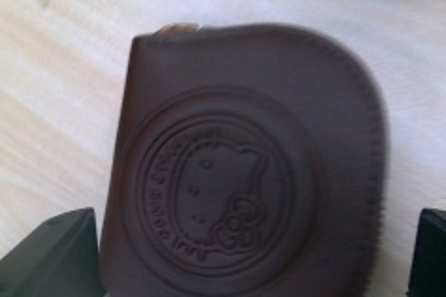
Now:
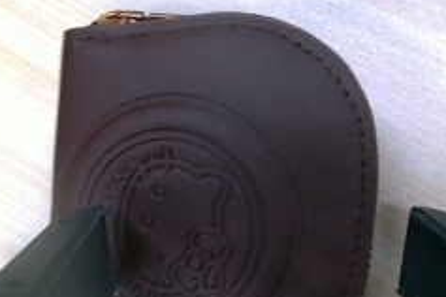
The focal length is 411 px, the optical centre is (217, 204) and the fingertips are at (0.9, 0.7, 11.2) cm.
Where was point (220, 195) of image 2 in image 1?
[257, 167]
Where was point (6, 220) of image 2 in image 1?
[61, 203]
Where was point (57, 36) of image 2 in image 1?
[120, 45]
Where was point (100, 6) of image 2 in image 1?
[159, 22]
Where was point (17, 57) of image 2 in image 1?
[85, 63]
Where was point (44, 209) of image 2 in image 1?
[94, 191]
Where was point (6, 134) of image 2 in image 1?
[68, 128]
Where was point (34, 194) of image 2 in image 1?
[88, 179]
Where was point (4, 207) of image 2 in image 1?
[60, 191]
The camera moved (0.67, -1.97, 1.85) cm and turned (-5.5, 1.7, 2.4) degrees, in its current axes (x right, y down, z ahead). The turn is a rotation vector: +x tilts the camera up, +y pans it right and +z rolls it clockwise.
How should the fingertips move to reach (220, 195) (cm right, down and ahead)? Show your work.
Same point in image 1: (257, 167)
Lens distortion: small
With the camera's turn undone = (257, 167) rotated by (5.5, -1.7, -2.4) degrees = (243, 125)
Disparity in y = 125 - 195 = -70 px
Pixels from centre = 125 - 204 = -79 px
Depth = (focal length × move down - pixels from centre × move ahead) / disparity = (411 × (-1.97) - (-79) × 1.85) / (-70) = (-809.67 - (-146.15)) / (-70) = -663.52 / (-70) = 9.5 cm
Right of the camera = (x - centre x) × depth / focal length = (220 - 217) × 9.5 / 411 = 0.1 cm
Down from the camera = (y - centre y) × depth / focal length = (195 - 204) × 9.5 / 411 = -0.2 cm
From the fingertips = (right, down, depth) - fingertips = (0.1, -0.2, 9.5) - (0.9, 0.7, 11.2) = (-0.8, -0.9, -1.7) cm
Between the fingers? maybe
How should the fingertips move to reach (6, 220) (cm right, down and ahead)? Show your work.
Same point in image 1: (61, 203)
Lens distortion: small
With the camera's turn undone = (61, 203) rotated by (5.5, -1.7, -2.4) degrees = (45, 170)
Disparity in y = 170 - 220 = -50 px
Pixels from centre = 170 - 204 = -34 px
Depth = (focal length × move down - pixels from centre × move ahead) / disparity = (411 × (-1.97) - (-34) × 1.85) / (-50) = (-809.67 - (-62.9)) / (-50) = -746.77 / (-50) = 14.9 cm
Right of the camera = (x - centre x) × depth / focal length = (6 - 217) × 14.9 / 411 = -7.6 cm
Down from the camera = (y - centre y) × depth / focal length = (220 - 204) × 14.9 / 411 = 0.6 cm
From the fingertips = (right, down, depth) - fingertips = (-7.6, 0.6, 14.9) - (0.9, 0.7, 11.2) = (-8.5, -0.1, 3.7) cm
Between the fingers? no
